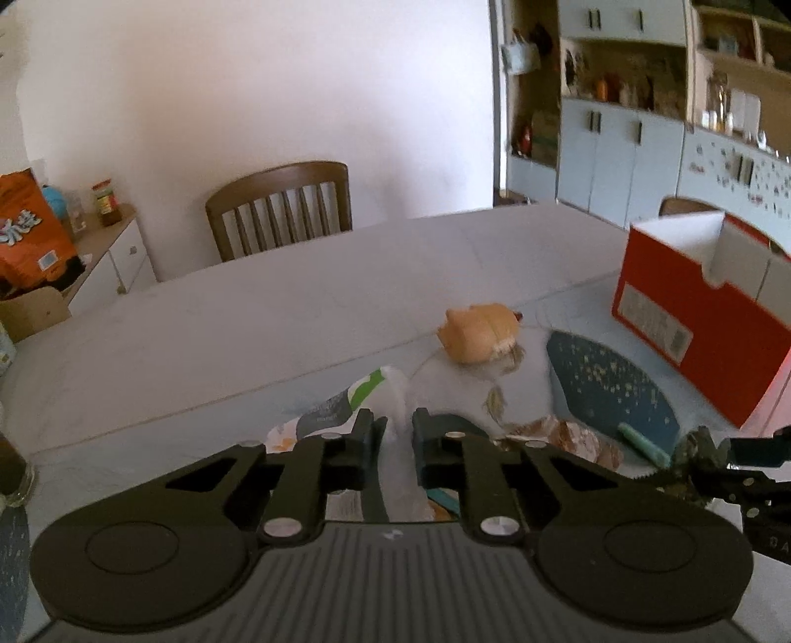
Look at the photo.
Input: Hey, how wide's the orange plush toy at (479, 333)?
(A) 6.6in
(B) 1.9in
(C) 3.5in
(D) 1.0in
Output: (B) 1.9in
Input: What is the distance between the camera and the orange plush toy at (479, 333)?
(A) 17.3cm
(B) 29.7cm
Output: (B) 29.7cm
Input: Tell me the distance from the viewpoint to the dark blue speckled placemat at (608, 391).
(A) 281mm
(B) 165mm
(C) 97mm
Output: (A) 281mm
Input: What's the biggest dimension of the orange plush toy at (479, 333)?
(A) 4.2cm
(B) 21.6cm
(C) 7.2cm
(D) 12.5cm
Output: (C) 7.2cm
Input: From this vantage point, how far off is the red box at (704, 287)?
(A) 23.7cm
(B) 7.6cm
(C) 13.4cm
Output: (A) 23.7cm
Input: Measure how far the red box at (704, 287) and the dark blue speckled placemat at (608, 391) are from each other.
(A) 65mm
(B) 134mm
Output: (B) 134mm
